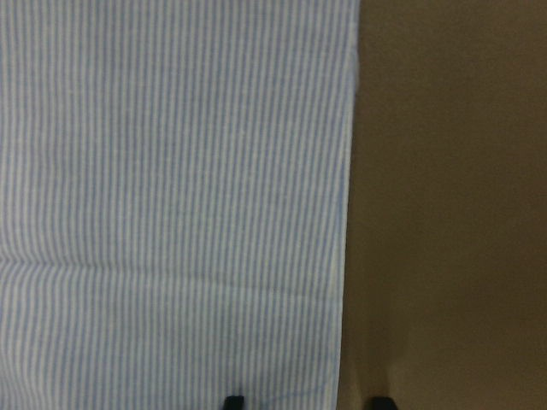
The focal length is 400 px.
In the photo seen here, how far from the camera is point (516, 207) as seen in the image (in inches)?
5.43

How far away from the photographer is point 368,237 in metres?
0.140

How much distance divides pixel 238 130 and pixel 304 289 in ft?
0.200

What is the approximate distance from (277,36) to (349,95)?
3.0cm

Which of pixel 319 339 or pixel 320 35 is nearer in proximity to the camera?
pixel 320 35

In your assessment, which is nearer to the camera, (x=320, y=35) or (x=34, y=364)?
(x=320, y=35)

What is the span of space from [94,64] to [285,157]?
6.9 centimetres

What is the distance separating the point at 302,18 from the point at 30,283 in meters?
0.132

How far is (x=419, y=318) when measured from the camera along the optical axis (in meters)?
0.146

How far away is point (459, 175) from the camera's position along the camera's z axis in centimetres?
13.6

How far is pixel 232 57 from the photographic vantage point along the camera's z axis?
0.421 feet

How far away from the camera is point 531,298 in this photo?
0.144 meters

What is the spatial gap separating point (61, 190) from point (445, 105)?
13.4cm

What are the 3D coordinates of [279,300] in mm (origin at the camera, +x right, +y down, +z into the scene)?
(2, 35, 144)

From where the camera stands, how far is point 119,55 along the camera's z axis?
128 mm

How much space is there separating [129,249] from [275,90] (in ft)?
0.247

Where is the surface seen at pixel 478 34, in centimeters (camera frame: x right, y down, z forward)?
(6.6, -5.5, 12.7)

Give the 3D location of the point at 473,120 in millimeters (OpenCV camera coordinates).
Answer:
(67, -28, 132)

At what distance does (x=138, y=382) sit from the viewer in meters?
0.152

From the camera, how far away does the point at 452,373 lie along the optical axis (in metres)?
0.150
